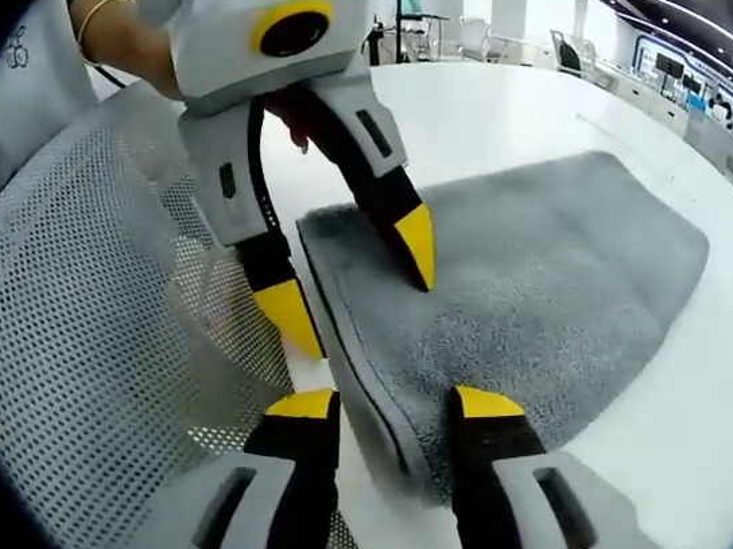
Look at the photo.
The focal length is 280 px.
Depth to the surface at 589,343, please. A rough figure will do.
12 cm
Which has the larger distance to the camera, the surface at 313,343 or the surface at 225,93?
the surface at 313,343
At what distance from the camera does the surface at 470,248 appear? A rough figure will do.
17 cm
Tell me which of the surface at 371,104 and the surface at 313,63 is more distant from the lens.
the surface at 371,104
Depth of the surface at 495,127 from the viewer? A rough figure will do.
31 cm
